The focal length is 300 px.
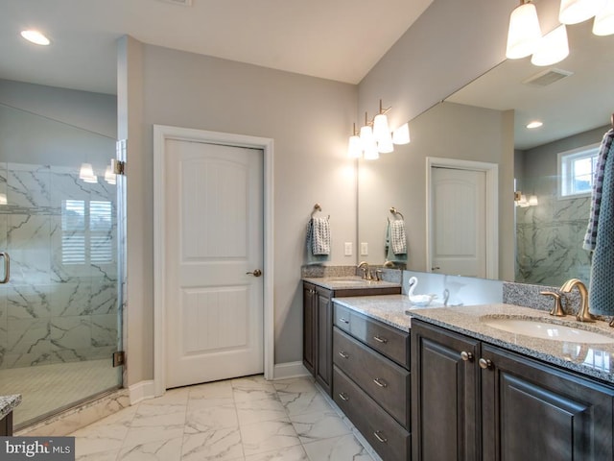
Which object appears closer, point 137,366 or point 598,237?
point 598,237

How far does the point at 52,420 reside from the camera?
1.83 m

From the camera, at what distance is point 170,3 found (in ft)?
6.45

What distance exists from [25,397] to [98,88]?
2.69 m

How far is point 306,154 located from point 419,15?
1318mm

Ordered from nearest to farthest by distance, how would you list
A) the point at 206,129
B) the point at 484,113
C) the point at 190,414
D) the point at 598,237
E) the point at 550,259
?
1. the point at 598,237
2. the point at 550,259
3. the point at 484,113
4. the point at 190,414
5. the point at 206,129

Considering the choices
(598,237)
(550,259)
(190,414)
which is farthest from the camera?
(190,414)

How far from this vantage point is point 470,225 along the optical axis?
177 cm

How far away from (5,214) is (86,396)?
62.8 inches

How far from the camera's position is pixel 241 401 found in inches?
88.4

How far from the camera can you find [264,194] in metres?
2.71

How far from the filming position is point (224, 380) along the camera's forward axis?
2.59 metres

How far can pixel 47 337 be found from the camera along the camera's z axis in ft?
8.90

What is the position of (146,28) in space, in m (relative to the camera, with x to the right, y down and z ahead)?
(-1.17, -1.47, 2.19)

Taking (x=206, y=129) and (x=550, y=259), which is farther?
(x=206, y=129)

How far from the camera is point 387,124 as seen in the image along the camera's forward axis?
2.46 m

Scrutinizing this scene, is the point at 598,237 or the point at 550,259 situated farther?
the point at 550,259

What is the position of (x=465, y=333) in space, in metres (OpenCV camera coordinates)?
(0.56, 0.36, 1.06)

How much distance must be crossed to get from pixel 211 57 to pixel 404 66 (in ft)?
5.19

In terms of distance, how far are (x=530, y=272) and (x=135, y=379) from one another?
266 centimetres

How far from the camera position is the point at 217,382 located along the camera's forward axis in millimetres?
2559

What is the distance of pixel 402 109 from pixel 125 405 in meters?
3.03

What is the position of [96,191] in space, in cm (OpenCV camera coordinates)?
(-183, -34, 262)
